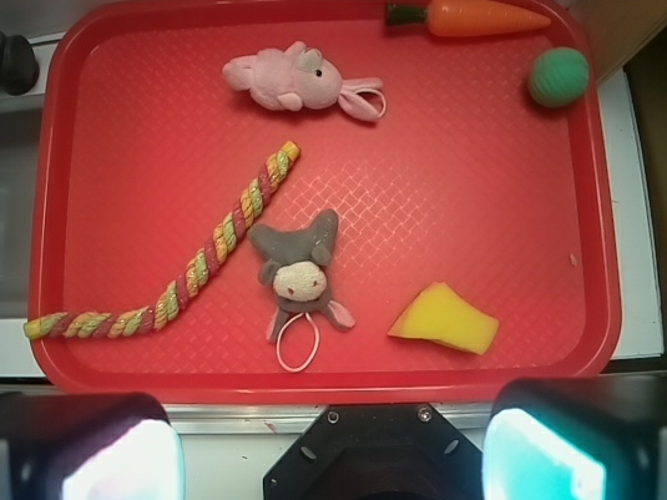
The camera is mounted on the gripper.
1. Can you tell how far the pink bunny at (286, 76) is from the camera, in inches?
About 11.4 inches.
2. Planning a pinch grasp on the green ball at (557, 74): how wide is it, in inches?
About 1.7 inches.
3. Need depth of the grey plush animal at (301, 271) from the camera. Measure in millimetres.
About 269 millimetres.
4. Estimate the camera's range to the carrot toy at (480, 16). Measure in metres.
About 0.301 metres.
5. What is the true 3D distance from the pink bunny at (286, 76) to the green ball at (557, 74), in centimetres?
About 19.7 centimetres.
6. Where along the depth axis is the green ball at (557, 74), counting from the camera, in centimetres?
About 28.6 centimetres.
